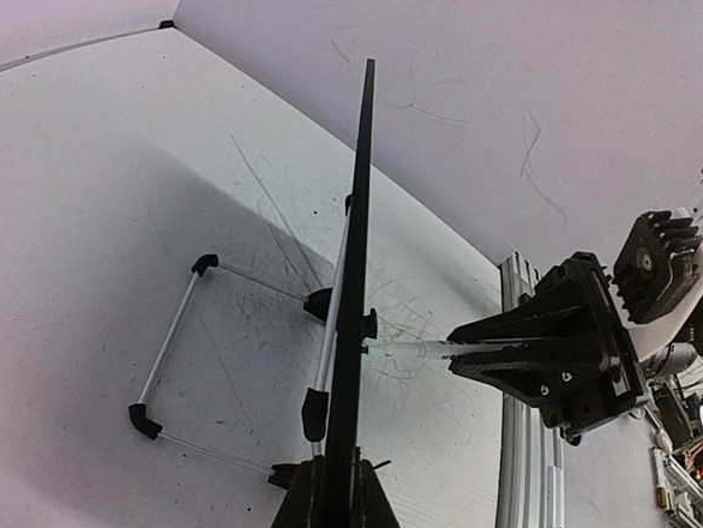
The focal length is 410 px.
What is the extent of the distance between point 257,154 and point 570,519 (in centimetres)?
59.2

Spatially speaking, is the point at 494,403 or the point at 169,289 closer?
the point at 169,289

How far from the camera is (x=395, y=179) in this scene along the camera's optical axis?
67.7 centimetres

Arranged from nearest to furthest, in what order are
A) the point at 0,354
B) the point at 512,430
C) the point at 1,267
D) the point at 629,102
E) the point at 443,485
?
the point at 0,354 → the point at 1,267 → the point at 443,485 → the point at 512,430 → the point at 629,102

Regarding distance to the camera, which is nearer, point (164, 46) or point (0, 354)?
point (0, 354)

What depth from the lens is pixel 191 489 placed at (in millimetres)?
215

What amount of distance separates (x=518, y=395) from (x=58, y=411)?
282 mm

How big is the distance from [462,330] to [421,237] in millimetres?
384

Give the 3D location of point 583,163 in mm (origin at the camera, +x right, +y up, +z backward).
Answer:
(373, 160, -571)

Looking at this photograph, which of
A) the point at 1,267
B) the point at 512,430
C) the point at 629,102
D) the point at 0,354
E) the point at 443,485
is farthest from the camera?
the point at 629,102

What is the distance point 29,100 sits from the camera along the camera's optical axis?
31.5 cm

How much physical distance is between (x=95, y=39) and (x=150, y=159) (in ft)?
1.07

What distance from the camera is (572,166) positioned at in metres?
0.58

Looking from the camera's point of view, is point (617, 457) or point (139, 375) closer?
point (139, 375)

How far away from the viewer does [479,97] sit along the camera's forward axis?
0.57m

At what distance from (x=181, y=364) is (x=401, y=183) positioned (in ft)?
1.65

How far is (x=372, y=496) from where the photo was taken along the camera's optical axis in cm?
7.3

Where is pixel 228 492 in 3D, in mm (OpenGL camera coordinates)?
(-78, -148, -227)

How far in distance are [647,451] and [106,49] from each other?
1.16 metres

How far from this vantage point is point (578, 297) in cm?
20.9

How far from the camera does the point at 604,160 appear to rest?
557mm

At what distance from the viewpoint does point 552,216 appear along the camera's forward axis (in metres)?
0.63

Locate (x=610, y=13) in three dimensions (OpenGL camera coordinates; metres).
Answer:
(0.382, 0.365, -0.439)
